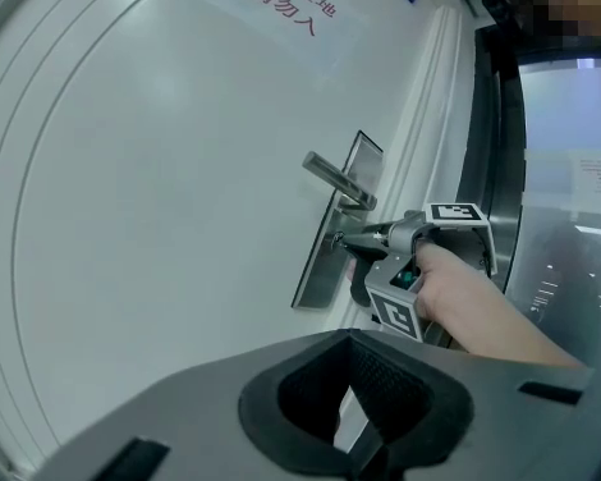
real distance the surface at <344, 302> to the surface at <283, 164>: 25.2 centimeters
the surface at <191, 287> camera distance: 24.6 centimeters
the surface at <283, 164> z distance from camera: 27.1 centimeters
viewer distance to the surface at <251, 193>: 26.0 centimeters
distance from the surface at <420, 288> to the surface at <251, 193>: 23.2 centimeters
